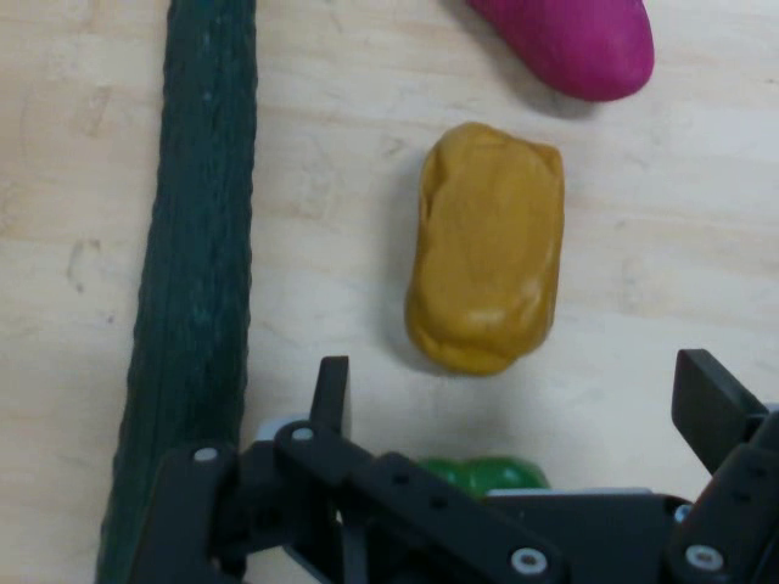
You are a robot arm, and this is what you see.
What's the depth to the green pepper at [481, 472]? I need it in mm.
222 mm
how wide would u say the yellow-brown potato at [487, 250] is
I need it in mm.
49 mm
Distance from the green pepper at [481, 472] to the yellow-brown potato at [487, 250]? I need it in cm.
7.3 cm
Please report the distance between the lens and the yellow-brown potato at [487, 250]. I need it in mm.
246 mm
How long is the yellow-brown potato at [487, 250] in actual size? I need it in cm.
8.6 cm
